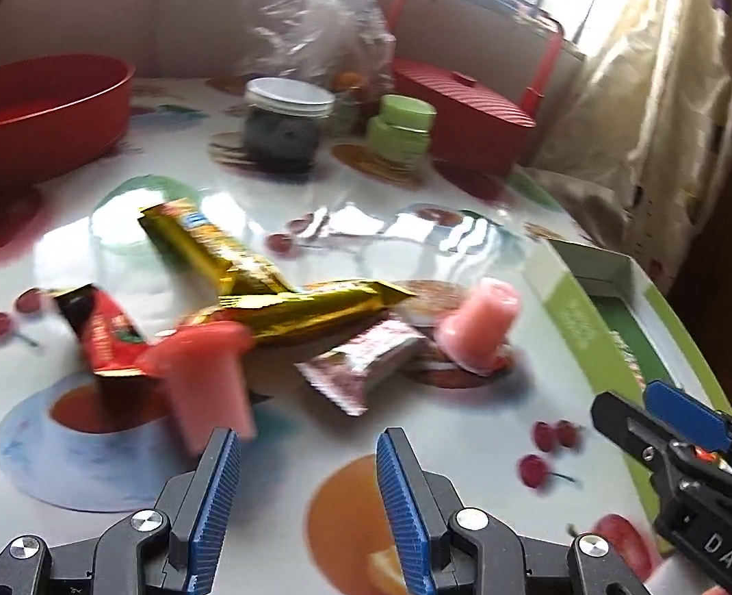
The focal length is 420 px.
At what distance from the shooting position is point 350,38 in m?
0.377

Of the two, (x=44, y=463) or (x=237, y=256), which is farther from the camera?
(x=237, y=256)

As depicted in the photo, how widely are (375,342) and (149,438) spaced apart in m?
0.111

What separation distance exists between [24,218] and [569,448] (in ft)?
1.209

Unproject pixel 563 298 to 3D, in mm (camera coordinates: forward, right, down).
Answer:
(289, 147, -1)

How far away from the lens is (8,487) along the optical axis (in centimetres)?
10.5

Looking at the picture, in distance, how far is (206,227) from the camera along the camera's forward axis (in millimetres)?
200

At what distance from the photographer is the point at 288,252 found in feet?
0.831

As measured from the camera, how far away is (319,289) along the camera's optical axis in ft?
0.673

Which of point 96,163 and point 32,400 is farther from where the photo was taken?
point 96,163

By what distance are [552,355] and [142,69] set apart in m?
0.553

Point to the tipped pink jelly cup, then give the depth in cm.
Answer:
(208,384), 14.1 cm

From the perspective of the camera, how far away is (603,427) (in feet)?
0.509

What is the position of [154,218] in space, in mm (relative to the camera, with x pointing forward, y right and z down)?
(221, -122, -49)

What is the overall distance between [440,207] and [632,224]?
1.674 ft

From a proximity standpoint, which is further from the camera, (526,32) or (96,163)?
(526,32)

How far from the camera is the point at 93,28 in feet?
1.188

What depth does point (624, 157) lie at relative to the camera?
686mm
